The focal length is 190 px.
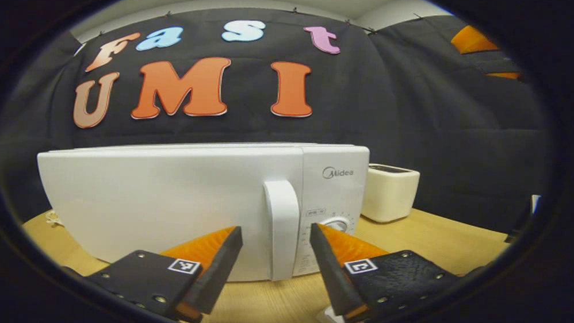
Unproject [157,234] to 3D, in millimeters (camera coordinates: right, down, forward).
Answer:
(-120, 81, 130)

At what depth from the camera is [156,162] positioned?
0.121 metres

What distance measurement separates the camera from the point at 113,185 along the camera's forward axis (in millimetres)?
110

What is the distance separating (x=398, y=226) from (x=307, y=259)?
0.274 metres

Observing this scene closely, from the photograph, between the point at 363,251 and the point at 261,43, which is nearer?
the point at 363,251

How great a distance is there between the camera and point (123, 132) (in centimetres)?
51.3

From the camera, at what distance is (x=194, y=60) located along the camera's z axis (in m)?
0.542

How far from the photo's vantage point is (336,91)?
0.728 m

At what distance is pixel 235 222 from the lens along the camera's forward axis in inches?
5.78

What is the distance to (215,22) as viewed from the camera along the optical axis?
0.519m

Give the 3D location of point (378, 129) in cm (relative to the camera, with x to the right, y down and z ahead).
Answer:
(43.3, -16.7, 77.6)

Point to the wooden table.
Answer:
[451,245]

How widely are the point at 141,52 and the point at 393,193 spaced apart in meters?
1.050

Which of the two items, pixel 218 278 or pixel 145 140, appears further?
pixel 145 140

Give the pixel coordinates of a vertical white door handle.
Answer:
[282,227]

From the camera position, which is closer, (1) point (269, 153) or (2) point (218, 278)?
(2) point (218, 278)

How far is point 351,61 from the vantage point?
729mm

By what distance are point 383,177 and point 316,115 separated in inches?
17.90

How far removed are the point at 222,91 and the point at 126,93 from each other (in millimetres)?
426
